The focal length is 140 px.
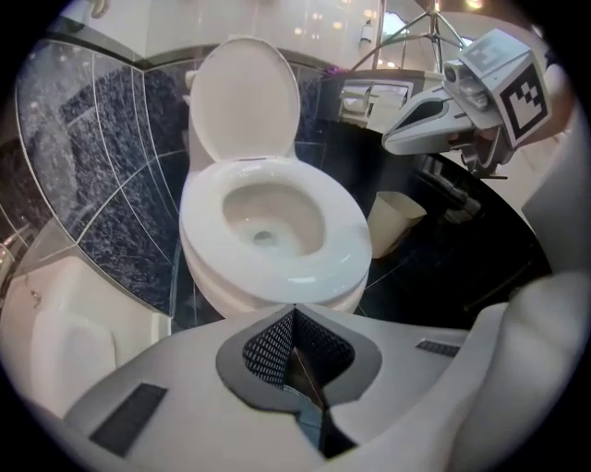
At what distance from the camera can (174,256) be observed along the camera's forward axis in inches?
22.21

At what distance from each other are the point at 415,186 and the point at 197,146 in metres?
0.972

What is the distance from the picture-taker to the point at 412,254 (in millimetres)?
638

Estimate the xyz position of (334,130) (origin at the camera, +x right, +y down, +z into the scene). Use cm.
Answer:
(25.7, -63.2, 71.0)

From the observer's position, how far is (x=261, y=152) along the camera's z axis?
1.421ft

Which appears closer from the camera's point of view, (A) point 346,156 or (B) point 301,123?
(B) point 301,123

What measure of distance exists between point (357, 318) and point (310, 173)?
39.8 centimetres

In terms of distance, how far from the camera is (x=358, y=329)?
0.213 feet

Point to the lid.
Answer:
[245, 100]

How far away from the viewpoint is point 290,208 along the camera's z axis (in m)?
0.449

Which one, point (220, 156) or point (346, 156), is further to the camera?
point (346, 156)

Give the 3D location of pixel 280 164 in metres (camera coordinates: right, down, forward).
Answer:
(-0.038, -0.222, 0.412)

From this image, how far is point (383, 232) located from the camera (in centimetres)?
58.4

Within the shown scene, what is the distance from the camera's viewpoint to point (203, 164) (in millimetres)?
401

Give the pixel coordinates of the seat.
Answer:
(342,241)

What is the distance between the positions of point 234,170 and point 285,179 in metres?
0.155

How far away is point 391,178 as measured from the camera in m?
0.657

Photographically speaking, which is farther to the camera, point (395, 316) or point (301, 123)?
point (301, 123)

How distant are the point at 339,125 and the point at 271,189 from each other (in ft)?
2.161
